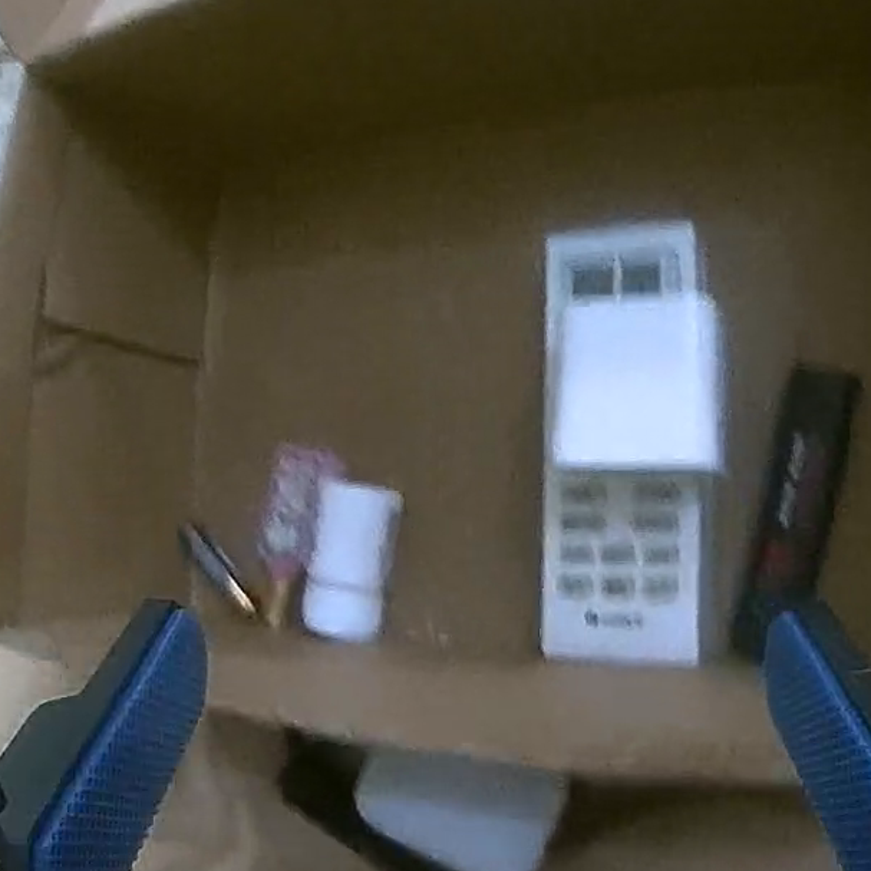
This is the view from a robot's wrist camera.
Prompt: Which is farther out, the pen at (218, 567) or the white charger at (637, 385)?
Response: The pen is the farther one.

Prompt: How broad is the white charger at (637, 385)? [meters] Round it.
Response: Just about 0.04 m.

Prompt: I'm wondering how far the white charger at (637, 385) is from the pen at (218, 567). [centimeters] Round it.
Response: Straight line: 17 cm.

